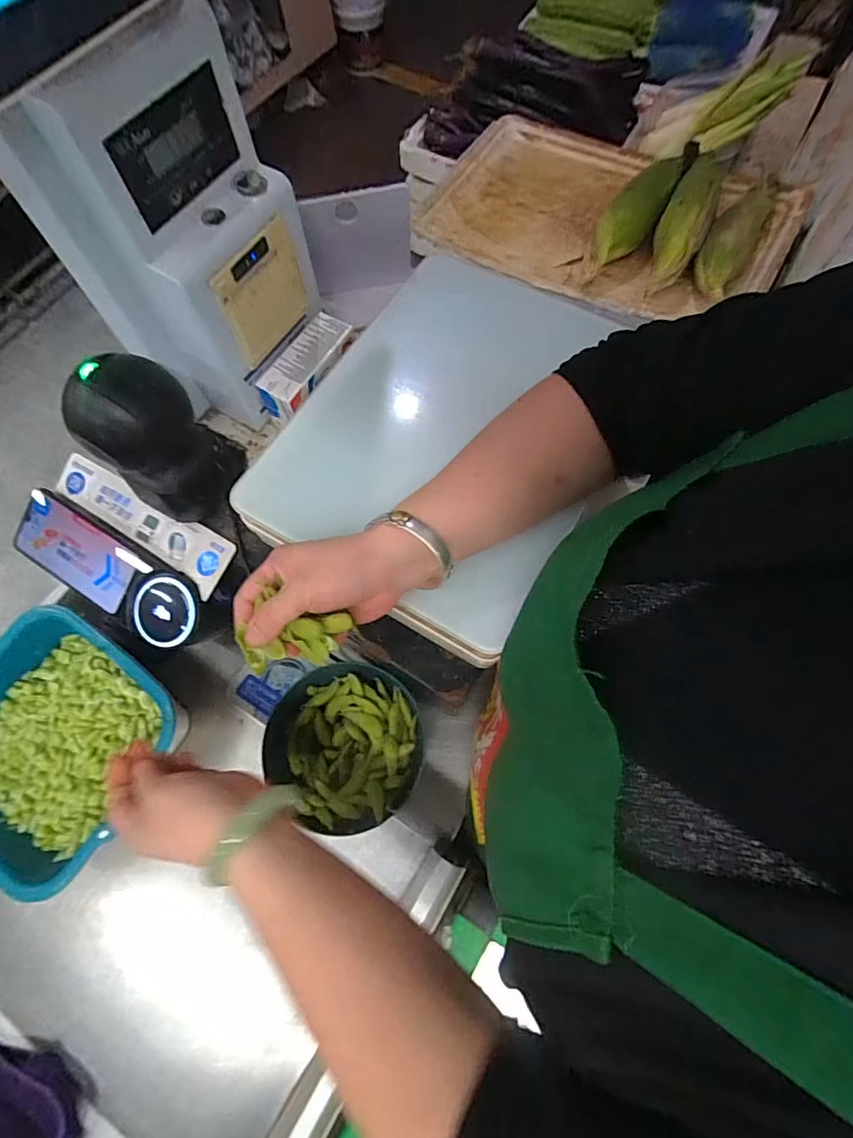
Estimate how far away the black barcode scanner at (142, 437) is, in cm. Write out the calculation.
Edge pixels: (73, 370), (228, 506)
Physical size ≈ 18.8 cm
Size in pixels = sqrt((228 - 73)^2 + (506 - 370)^2) = 206 px
Focal length ≈ 510 px
Depth = focal length * physical size / size in pixels = 510 * 18.8 / 206 = 46.5 cm
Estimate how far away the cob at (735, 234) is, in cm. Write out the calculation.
Edge pixels: (764, 181), (704, 298)
Physical size ≈ 17.8 cm
Size in pixels = sqrt((764 - 704)^2 + (298 - 181)^2) = 131 px
Depth = focal length * physical size / size in pixels = 510 * 17.8 / 131 = 69.3 cm
